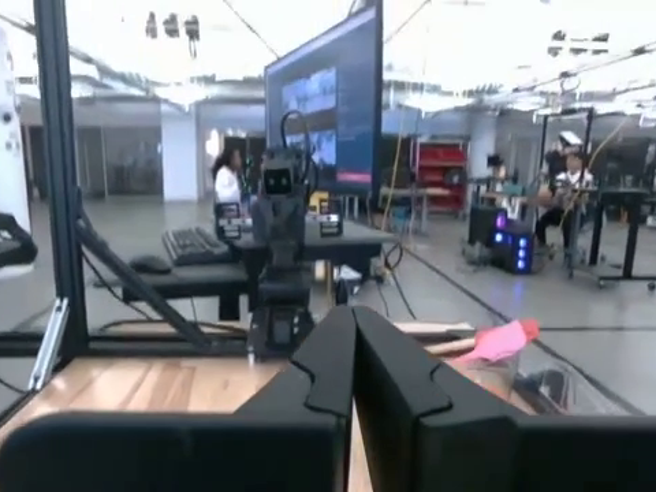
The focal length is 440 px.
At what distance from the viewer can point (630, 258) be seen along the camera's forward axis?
4.654 meters

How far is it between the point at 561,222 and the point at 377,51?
4766 mm

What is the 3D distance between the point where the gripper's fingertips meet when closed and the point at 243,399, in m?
0.583

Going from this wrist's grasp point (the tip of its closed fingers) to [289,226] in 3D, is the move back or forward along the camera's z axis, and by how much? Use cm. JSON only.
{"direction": "forward", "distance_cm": 50.2}

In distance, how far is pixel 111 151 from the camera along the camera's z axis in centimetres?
510.8

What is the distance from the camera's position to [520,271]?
492.3 cm

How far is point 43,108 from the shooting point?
2.200ft

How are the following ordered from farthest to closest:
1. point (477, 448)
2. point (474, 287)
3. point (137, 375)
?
point (474, 287) > point (137, 375) > point (477, 448)

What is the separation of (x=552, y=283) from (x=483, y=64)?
269.1cm

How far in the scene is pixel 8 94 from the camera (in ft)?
11.860

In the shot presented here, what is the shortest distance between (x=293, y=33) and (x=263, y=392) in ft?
18.107

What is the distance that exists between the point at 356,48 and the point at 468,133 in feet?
16.957

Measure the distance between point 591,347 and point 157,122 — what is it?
15.901ft

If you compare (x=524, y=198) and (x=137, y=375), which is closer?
(x=137, y=375)

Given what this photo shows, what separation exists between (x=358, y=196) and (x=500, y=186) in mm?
4945

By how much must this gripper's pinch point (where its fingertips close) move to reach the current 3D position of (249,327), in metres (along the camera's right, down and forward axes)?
(-0.156, 0.136, 0.732)

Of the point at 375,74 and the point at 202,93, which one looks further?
the point at 202,93

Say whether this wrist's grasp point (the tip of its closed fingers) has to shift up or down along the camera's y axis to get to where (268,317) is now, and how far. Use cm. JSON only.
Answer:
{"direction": "down", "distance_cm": 10.8}

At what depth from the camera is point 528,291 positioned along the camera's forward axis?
169.49 inches

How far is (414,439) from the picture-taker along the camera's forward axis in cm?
6.1

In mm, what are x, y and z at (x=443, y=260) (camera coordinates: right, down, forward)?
(1354, 171, 5308)

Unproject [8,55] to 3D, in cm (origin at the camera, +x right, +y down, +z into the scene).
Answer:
(-267.7, -159.8, 361.0)

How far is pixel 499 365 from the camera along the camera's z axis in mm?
651

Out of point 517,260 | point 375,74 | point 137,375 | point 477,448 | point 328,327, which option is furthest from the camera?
point 517,260

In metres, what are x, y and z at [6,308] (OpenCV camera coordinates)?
(-2.338, 0.452, 3.121)

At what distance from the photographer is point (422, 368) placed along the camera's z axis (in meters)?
0.073
